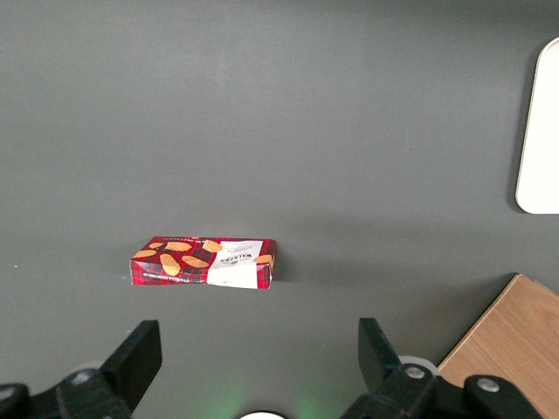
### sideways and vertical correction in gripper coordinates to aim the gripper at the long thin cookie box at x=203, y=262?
11.0 cm to the left and 8.6 cm down

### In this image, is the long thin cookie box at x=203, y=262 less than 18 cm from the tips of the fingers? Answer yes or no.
No

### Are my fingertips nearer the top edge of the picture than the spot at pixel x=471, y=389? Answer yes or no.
Yes

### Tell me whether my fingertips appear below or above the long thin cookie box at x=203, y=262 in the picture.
Below

